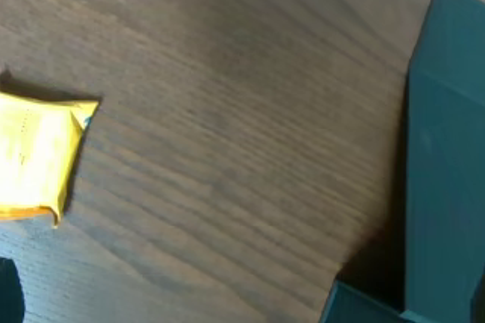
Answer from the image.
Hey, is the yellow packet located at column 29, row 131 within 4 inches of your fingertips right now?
no
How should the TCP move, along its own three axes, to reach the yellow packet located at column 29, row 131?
4.6 inches left / 2.3 inches down / 6.6 inches forward
